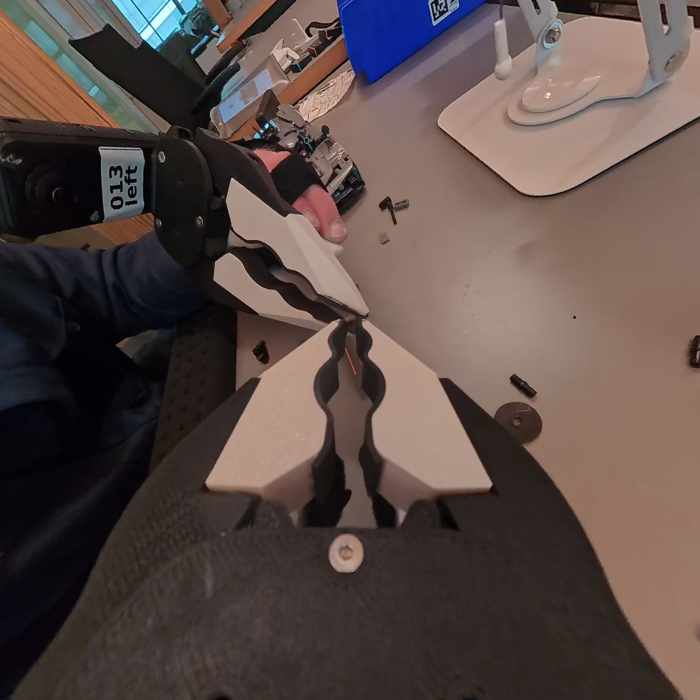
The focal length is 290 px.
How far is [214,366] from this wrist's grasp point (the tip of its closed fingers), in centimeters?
22.7

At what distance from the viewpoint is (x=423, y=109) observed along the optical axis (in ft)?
1.284

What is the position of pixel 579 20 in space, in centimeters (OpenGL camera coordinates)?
(24.1, 34.7, -30.9)

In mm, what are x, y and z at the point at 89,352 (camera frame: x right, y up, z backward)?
(-302, -3, -341)

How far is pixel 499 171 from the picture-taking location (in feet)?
0.880

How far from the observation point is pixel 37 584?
0.230m

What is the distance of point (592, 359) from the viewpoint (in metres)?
0.169

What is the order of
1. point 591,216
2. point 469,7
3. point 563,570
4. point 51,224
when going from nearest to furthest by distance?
point 563,570
point 51,224
point 591,216
point 469,7

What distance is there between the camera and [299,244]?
152 mm

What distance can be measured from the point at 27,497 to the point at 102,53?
1553 mm

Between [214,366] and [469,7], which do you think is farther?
[469,7]

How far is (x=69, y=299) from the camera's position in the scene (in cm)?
33.8

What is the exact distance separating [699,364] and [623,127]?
0.652 ft

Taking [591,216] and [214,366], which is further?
[214,366]

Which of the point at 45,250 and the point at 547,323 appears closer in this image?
the point at 547,323

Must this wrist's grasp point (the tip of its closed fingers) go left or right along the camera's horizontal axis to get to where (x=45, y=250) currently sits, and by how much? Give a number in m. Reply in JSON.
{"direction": "left", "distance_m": 0.353}

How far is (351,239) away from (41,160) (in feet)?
0.832

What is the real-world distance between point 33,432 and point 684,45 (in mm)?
579

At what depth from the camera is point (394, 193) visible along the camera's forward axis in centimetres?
33.6

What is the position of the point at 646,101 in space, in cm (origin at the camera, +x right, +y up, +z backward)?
(22.7, 19.1, -22.5)

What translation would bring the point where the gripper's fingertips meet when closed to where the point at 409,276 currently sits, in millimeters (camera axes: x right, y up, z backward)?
(54, 53, -116)

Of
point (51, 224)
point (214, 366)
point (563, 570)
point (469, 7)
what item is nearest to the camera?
point (563, 570)

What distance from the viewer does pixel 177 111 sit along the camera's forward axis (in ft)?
3.692

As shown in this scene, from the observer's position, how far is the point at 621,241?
7.52 inches

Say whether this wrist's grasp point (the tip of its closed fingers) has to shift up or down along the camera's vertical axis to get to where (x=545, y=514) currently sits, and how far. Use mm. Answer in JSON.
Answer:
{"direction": "down", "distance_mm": 48}

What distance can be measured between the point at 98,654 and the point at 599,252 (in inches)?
10.77

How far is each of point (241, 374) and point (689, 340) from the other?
1.119 ft
